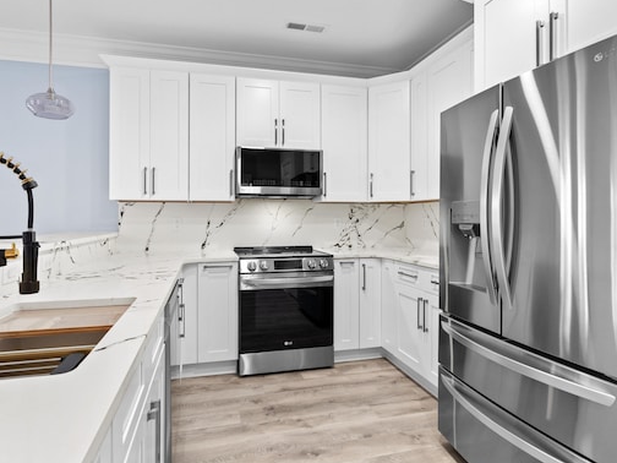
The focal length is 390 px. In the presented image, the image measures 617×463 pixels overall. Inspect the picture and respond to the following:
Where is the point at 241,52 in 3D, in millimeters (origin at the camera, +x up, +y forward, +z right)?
(1614, 3455, -605)

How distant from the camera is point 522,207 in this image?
58.2 inches

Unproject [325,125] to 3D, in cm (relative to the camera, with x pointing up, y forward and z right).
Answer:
(93, 339, 14)

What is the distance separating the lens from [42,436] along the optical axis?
54cm

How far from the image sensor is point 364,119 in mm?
3489

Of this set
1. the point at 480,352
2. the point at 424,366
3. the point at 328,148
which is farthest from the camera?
the point at 328,148

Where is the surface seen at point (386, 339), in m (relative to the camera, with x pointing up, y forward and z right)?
(-0.89, 3.25, 0.64)

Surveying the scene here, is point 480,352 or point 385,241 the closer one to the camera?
point 480,352

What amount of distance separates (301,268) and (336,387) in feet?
2.92

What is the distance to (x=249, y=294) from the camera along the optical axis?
2.95 meters

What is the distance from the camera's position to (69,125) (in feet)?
10.6

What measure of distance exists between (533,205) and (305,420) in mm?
1715

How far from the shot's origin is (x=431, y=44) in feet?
11.1

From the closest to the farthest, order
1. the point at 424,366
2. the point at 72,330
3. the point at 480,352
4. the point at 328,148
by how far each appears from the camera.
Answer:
the point at 72,330
the point at 480,352
the point at 424,366
the point at 328,148

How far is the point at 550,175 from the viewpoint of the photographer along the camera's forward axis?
137 cm

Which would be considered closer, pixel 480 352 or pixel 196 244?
pixel 480 352

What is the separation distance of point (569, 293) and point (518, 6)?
135 cm

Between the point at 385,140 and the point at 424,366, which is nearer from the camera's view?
the point at 424,366

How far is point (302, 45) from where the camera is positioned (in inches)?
132

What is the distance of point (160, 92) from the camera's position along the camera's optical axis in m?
3.04

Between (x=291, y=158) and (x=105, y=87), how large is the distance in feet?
5.77

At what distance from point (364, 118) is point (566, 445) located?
9.12 feet

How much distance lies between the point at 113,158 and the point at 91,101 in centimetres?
74
